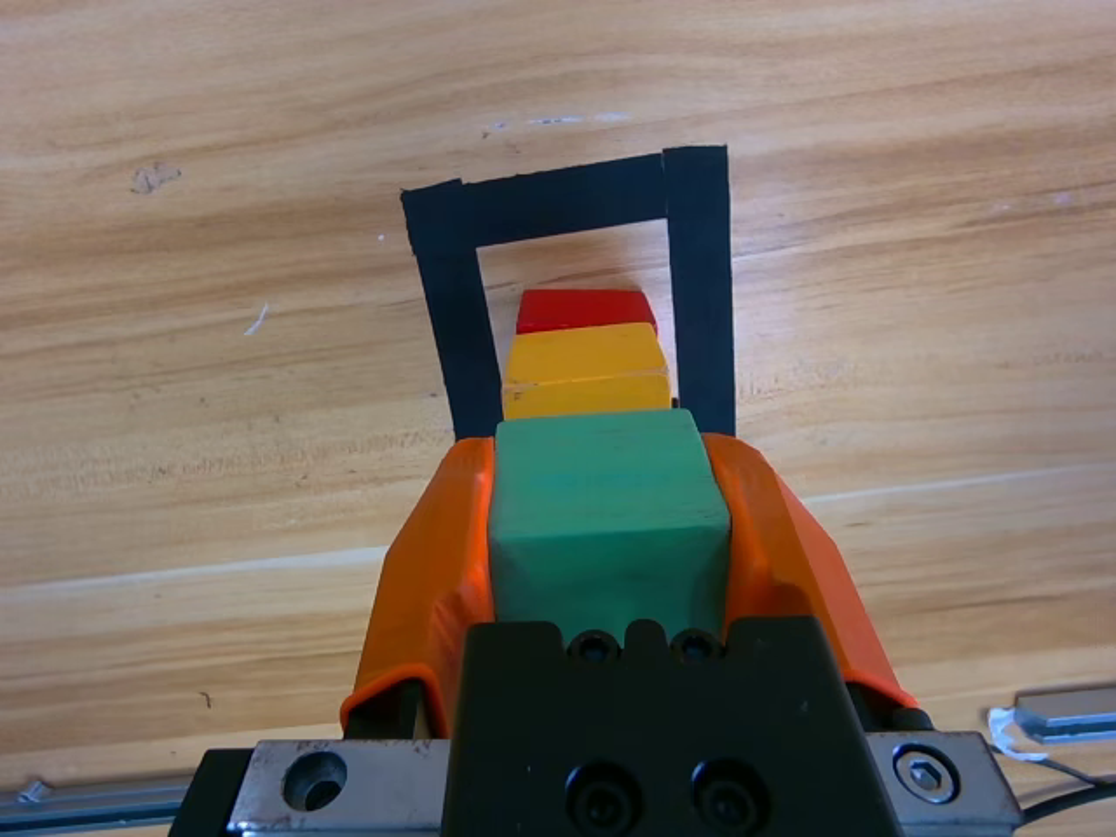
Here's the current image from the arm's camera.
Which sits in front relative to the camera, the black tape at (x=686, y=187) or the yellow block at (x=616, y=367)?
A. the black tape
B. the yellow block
B
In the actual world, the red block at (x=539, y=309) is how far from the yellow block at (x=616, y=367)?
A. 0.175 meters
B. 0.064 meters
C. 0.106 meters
B
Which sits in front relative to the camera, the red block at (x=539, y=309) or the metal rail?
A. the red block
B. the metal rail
A
